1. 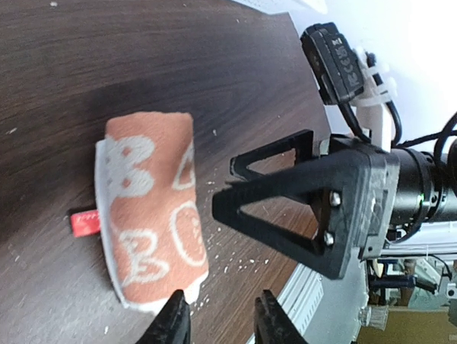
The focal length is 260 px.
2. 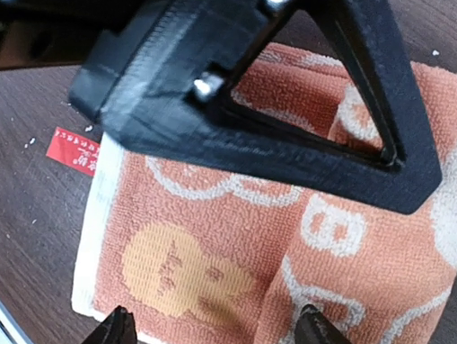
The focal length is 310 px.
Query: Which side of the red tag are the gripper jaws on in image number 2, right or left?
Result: right
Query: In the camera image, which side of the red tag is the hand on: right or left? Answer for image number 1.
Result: right
